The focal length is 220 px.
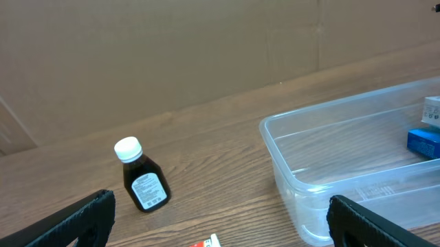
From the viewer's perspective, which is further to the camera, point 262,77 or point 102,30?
point 262,77

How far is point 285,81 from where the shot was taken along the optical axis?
2.013 ft

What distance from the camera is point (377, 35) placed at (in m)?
0.618

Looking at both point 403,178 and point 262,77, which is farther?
point 262,77

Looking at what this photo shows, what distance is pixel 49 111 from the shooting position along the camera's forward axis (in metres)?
0.556

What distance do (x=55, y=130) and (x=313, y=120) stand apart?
0.629 metres

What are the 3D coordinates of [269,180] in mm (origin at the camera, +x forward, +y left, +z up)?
(324, -70, -81)

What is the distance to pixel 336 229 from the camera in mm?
88

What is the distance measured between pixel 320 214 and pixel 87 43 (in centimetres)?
56.0

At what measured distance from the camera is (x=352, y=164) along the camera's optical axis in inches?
12.39

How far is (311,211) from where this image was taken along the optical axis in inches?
8.01

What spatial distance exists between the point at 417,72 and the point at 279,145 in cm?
43.1

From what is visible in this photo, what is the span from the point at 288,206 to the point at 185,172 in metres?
0.183

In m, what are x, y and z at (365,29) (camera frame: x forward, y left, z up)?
(0.604, -0.396, 0.261)

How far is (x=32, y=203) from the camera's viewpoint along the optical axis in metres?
0.397

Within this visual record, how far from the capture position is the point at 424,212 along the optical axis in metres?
0.231
